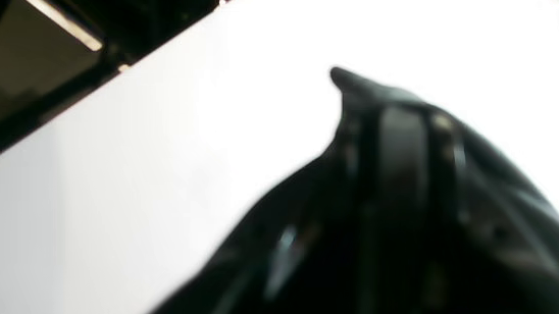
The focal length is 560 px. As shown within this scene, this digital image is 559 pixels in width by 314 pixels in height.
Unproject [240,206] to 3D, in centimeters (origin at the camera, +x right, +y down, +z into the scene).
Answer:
(-2.5, 3.4, 38.7)

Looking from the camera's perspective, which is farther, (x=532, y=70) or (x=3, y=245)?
(x=532, y=70)

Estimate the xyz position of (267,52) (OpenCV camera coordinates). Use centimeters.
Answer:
(-0.7, -8.8, 48.1)

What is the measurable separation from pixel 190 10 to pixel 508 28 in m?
0.483

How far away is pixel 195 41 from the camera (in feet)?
1.522

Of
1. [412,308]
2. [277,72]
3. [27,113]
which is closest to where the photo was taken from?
[412,308]

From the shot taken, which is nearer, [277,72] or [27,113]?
[277,72]

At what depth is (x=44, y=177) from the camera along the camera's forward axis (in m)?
0.361

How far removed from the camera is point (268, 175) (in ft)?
1.336

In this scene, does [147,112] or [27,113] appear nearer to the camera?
[147,112]

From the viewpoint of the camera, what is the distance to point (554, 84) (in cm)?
58.8

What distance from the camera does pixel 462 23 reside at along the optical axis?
0.599m

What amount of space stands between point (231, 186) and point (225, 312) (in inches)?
12.73

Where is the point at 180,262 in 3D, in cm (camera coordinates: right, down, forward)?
(-5.9, 6.5, 35.2)

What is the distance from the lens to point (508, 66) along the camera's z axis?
0.579m

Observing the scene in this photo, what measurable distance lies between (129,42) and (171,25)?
0.084 metres

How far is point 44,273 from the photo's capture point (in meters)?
0.328

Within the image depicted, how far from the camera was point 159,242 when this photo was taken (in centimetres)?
35.7

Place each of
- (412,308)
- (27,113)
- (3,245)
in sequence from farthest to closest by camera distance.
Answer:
(27,113) > (3,245) > (412,308)

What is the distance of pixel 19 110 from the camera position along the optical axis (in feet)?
2.820

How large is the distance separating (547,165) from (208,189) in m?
0.324

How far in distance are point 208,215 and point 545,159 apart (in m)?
0.331

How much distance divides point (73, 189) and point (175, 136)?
3.00 inches
